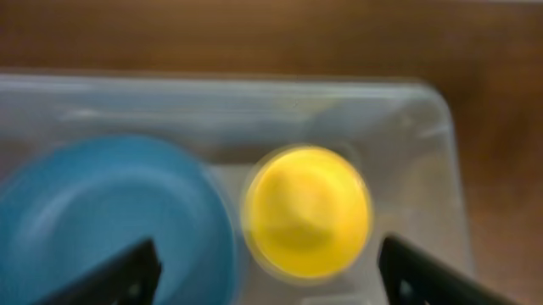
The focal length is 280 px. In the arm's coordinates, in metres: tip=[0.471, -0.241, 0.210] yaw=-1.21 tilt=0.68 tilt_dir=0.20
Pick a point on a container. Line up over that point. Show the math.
Container: at (382, 122)
Going straight down, the gripper lands at: (246, 225)
Error right in the picture ≈ 0.120 m
Error up in the picture ≈ 0.098 m
Picture right, in the arm's axes = (cos(yaw), sin(yaw)) = (cos(-1.21), sin(-1.21)) = (0.353, -0.936)
Picture up, in the arm's axes = (-sin(yaw), cos(yaw)) = (0.936, 0.353)
Move = error right × picture right + error up × picture up = 0.120 × (0.353, -0.936) + 0.098 × (0.936, 0.353) = (0.134, -0.078) m
Goal = tip + move = (0.471, -0.241) + (0.134, -0.078) = (0.605, -0.319) m
Length of the move = √(0.134² + (-0.078)²) = 0.155 m
Lined up before moving (within 0.02 m)? 0.155 ≥ 0.02, so no
